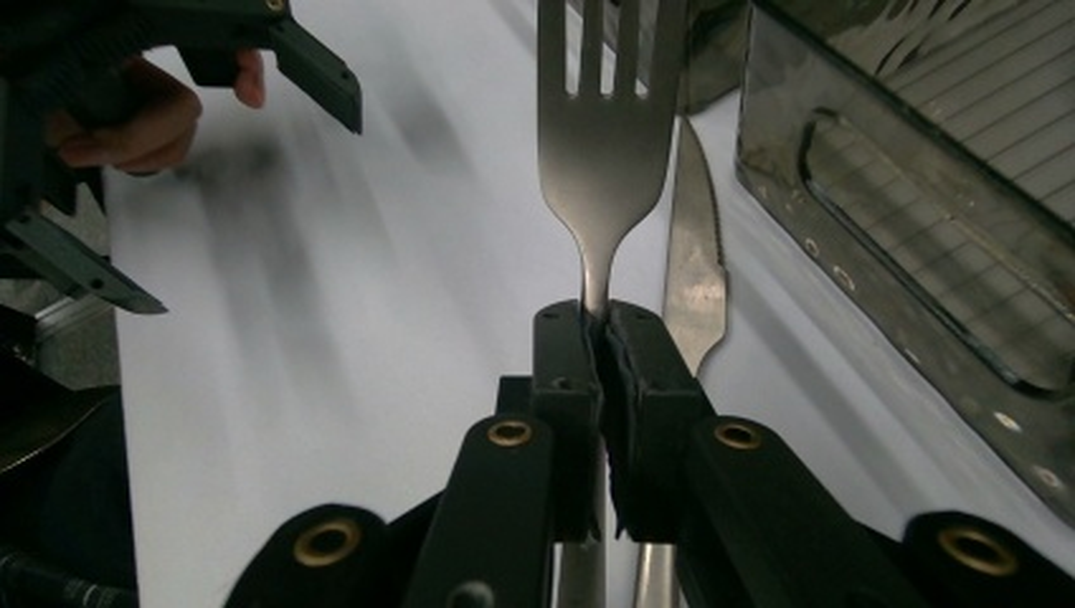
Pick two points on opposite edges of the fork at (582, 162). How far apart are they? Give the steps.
Actual size ~ 2.1 cm
Edge pixels: (538, 162), (665, 162)
Size in pixels = 665 - 538 = 127 px
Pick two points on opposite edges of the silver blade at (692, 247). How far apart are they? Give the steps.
Actual size ~ 1.7 cm
Edge pixels: (670, 247), (721, 247)
Size in pixels = 721 - 670 = 51 px
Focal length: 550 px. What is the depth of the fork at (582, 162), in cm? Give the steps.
Depth = focal length * actual size / size in pixels = 550 * 2.1 / 127 = 9.1 cm
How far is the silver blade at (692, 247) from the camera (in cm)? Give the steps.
Depth = focal length * actual size / size in pixels = 550 * 1.7 / 51 = 18.3 cm
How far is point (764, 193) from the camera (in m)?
0.19
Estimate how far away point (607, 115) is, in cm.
9.2
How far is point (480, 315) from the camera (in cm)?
21.0
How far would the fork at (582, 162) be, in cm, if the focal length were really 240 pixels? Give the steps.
Depth = focal length * actual size / size in pixels = 240 * 2.1 / 127 = 4.0 cm
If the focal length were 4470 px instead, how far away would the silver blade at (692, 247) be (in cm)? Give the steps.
Depth = focal length * actual size / size in pixels = 4470 * 1.7 / 51 = 149.0 cm
